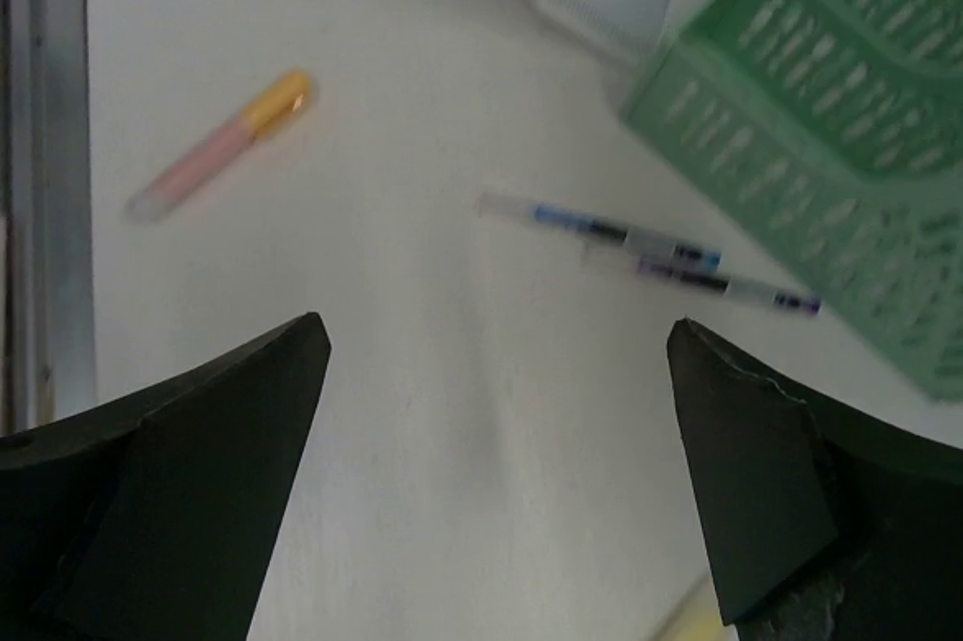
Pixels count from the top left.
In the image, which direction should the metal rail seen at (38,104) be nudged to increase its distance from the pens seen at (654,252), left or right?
left
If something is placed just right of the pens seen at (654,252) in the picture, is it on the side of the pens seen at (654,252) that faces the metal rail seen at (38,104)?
no
